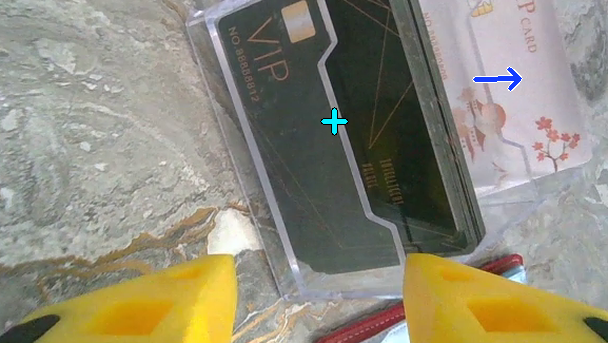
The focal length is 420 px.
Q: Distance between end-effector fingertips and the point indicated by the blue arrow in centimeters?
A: Roughly 12.1 centimetres.
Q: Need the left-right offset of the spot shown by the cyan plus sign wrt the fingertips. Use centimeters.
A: Roughly 0.4 centimetres right for the spot shown by the cyan plus sign.
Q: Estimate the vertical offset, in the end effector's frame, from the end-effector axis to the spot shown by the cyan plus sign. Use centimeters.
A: Jog 1.6 centimetres up.
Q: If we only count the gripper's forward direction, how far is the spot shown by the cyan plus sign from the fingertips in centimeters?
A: The spot shown by the cyan plus sign: 4.7 centimetres.
